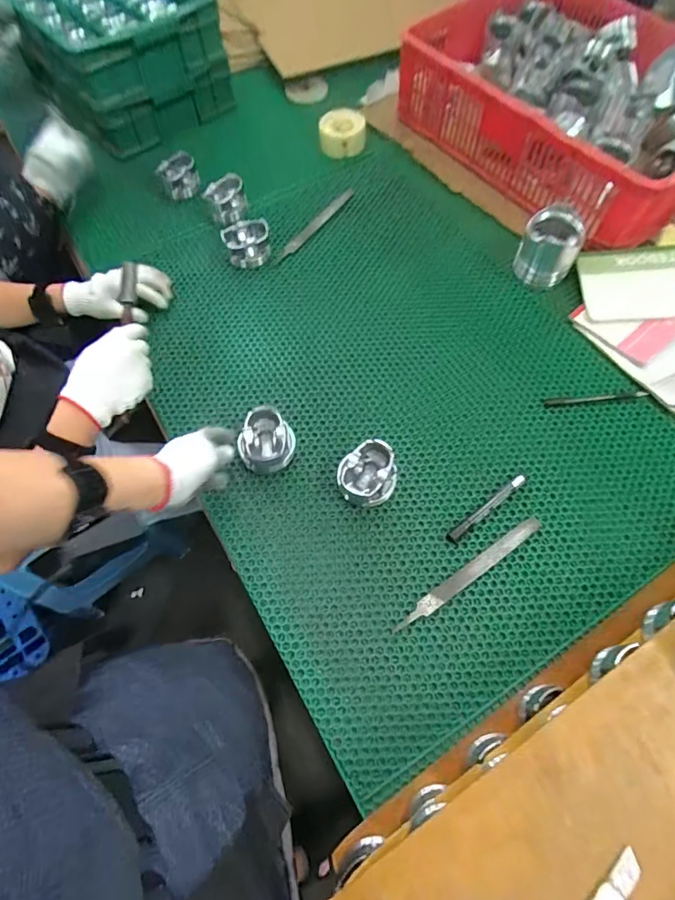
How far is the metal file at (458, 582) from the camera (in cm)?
57.9
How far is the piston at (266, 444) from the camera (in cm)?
65.8
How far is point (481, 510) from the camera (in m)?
0.606
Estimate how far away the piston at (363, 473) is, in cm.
63.1
